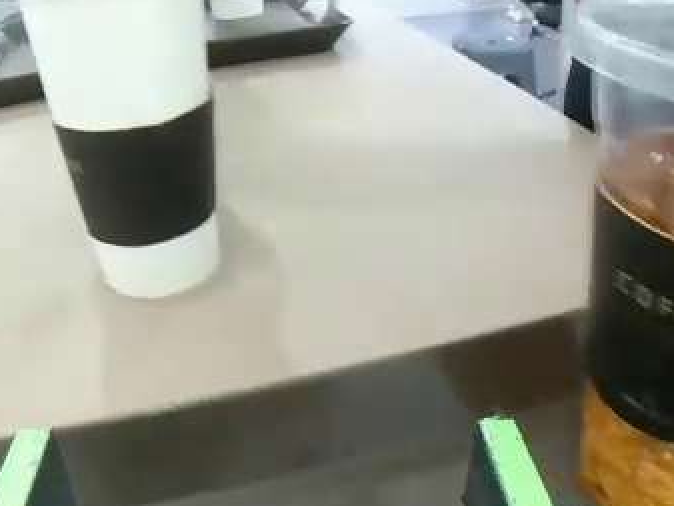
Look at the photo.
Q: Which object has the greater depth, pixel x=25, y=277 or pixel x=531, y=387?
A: Pixel x=25, y=277
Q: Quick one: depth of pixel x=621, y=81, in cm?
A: Approx. 14.9 cm
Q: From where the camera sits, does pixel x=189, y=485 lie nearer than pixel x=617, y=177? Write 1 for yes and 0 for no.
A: 0
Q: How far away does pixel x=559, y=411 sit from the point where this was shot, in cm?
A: Approx. 26.3 cm
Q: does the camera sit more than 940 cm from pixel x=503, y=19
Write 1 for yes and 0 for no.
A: 0
